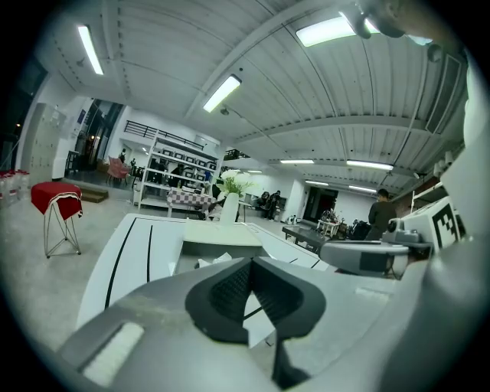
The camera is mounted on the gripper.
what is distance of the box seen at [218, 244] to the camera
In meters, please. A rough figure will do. 0.27 meters
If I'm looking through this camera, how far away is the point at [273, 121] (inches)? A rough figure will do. 87 inches
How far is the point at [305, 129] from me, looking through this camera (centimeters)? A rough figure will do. 188 centimeters
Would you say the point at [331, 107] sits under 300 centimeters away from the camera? yep
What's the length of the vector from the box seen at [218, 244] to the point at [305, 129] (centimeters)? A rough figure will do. 248 centimeters
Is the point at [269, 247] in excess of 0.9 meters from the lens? nope
